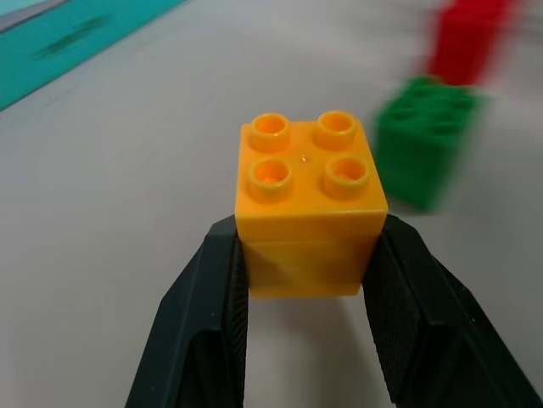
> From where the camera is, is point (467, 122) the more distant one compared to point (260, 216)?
yes
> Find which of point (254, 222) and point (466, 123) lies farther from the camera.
point (466, 123)
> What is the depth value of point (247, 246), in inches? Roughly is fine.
3
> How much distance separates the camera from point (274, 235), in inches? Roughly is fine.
3
